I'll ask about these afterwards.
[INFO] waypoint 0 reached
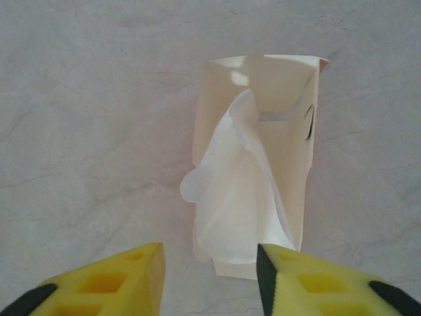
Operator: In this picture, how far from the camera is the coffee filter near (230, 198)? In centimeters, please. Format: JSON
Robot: {"answer_cm": 11.6}
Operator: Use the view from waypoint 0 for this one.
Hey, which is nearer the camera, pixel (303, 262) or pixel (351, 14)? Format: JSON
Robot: {"answer": "pixel (303, 262)"}
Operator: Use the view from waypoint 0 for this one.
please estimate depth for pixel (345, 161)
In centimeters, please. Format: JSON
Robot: {"answer_cm": 20.7}
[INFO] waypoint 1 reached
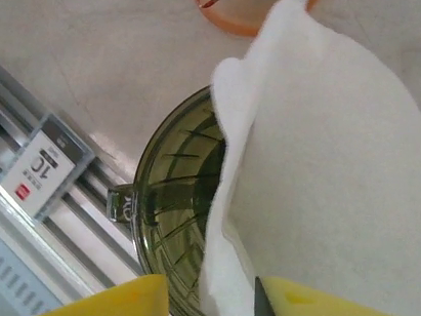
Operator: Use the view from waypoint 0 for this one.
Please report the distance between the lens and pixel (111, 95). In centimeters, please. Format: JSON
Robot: {"answer_cm": 23.4}
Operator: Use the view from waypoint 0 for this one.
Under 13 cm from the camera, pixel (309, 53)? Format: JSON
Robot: {"answer": false}
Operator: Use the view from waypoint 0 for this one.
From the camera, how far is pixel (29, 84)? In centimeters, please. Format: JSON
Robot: {"answer_cm": 24.4}
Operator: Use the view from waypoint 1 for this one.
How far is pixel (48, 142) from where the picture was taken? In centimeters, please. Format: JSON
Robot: {"answer_cm": 34.2}
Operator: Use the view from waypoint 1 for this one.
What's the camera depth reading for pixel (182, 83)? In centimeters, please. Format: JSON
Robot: {"answer_cm": 32.6}
